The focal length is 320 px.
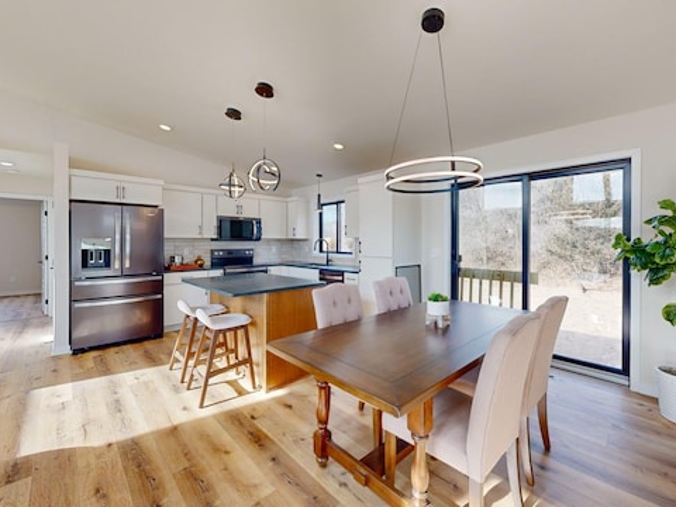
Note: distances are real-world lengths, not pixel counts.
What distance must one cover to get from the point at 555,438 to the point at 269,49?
3.54 metres

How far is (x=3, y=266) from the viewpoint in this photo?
7.44 m

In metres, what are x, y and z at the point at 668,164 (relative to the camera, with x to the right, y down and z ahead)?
(2.71, -0.73, 2.59)

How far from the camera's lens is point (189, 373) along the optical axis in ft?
10.7

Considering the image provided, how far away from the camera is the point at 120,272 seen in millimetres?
4167

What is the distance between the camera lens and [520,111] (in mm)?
2904

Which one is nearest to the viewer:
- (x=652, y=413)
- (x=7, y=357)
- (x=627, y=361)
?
(x=652, y=413)

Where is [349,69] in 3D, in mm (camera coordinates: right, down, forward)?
(102, -1504, 2654)

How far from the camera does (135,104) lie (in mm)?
3828

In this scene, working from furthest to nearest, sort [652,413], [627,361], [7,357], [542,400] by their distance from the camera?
[7,357] > [627,361] > [652,413] > [542,400]

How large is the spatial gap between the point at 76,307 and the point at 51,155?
1.89 meters

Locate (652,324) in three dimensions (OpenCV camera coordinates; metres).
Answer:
(2.71, 0.61, 2.71)

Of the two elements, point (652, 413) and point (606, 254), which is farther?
point (606, 254)

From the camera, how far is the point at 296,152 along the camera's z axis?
4698 mm

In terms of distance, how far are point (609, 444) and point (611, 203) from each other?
2.12m

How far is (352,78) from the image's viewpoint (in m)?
2.76

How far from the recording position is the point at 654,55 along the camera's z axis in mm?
2101

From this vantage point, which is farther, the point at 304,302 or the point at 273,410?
the point at 304,302

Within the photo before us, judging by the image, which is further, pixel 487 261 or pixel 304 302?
pixel 487 261

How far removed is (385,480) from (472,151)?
3518 mm

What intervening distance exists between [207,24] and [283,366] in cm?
284

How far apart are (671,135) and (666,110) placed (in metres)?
0.21

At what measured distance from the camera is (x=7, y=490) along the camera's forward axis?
178 cm
